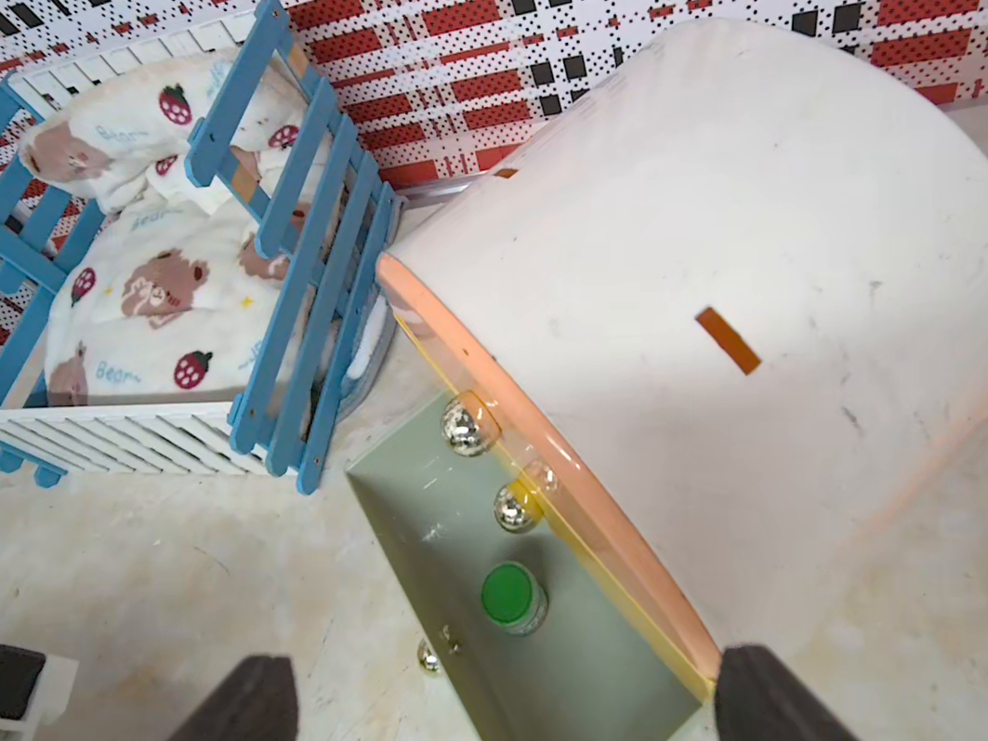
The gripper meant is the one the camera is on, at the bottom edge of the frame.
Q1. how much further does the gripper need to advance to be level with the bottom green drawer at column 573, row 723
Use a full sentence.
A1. The along-axis distance from the fingertips to the bottom green drawer at column 573, row 723 works out to 16.8 cm.

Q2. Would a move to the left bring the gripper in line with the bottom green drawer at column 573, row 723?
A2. no

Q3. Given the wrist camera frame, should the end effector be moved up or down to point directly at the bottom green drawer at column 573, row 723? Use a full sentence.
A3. To aim directly at the bottom green drawer at column 573, row 723, the end effector must shift, in its own camera frame, down.

